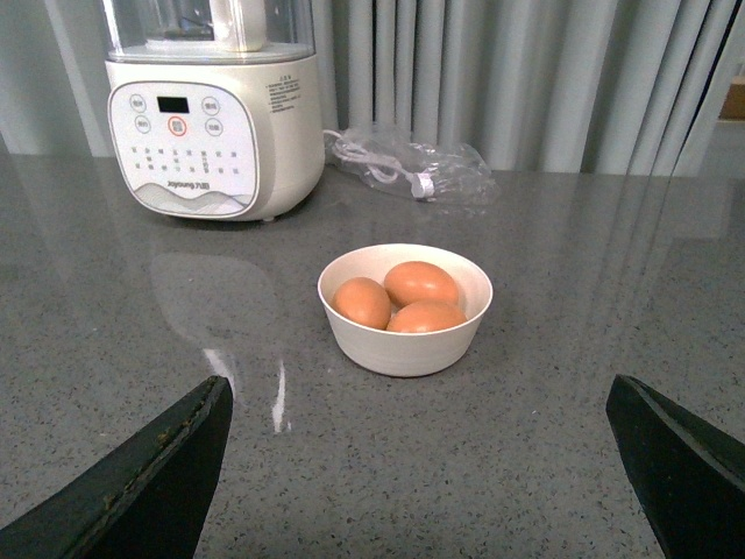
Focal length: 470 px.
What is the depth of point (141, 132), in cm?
44.7
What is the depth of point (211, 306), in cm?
38.1
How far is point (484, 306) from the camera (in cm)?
29.9
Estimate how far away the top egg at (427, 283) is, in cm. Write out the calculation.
True size: about 5.5 cm
Opposite edges: (383, 284), (456, 283)
Size in pixels = sqrt((456 - 383)^2 + (284 - 283)^2) = 73 px
Depth = focal length * true size / size in pixels = 470 * 5.5 / 73 = 35.4 cm
